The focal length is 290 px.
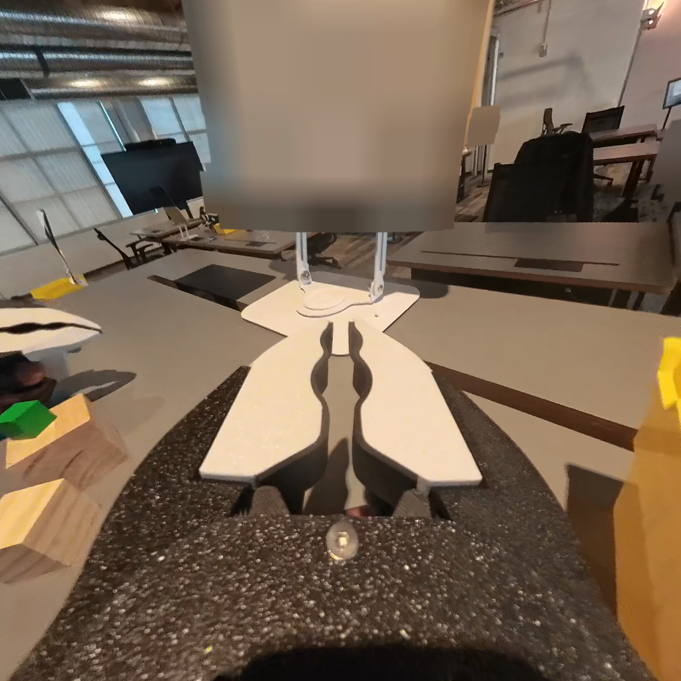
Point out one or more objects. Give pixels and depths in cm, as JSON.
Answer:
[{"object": "green cube", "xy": [26, 418], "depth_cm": 20.6}, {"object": "large cube", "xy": [66, 446], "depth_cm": 21.1}, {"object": "yellow cube", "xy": [669, 376], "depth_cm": 10.6}]

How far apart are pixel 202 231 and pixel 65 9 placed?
2.54 meters

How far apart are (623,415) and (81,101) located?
312.05 inches

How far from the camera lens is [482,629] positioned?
40 mm

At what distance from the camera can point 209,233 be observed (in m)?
3.59

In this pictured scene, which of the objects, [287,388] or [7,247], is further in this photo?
[7,247]

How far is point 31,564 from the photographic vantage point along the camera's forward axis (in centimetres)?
17.1

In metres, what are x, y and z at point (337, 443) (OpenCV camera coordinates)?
(-0.002, 0.079, 0.218)

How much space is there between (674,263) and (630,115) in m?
6.20

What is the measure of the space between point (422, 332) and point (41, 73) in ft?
20.05

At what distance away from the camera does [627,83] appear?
4.79 metres

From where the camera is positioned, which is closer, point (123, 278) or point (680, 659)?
point (680, 659)

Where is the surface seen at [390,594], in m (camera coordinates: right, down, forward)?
(0.007, 0.038, 0.043)

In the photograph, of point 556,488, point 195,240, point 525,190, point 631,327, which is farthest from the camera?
point 195,240

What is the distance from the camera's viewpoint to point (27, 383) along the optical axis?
277 millimetres

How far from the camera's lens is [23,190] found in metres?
4.83

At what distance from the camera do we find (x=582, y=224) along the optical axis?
1.64 m

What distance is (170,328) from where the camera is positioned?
1.432ft
